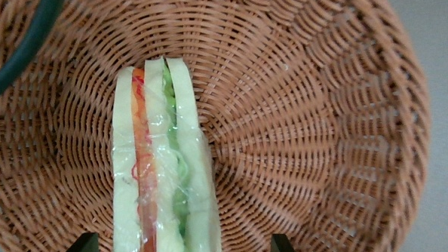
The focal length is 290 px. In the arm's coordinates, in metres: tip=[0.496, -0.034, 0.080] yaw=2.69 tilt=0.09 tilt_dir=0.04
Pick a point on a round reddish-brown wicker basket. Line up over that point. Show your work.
Round reddish-brown wicker basket: at (294, 46)
Going straight down, the gripper lands at: (187, 237)
Offset right in the image: about 0.067 m
Offset up in the image: about 0.108 m
Image right, in the arm's axes = (cos(yaw), sin(yaw)) = (cos(2.69), sin(2.69)) = (-0.900, 0.436)
Image up, in the arm's axes = (-sin(yaw), cos(yaw)) = (-0.436, -0.900)
Move = offset right * image right + offset up * image up = 0.067 * (-0.900, 0.436) + 0.108 * (-0.436, -0.900) = (-0.107, -0.068) m
New position = tip + move = (0.496, -0.034) + (-0.107, -0.068) = (0.389, -0.102) m
Distance to move = sqrt((-0.107)^2 + (-0.068)^2) = 0.127 m
Lined up before moving (within 0.02 m)? 0.127 >= 0.02, so no
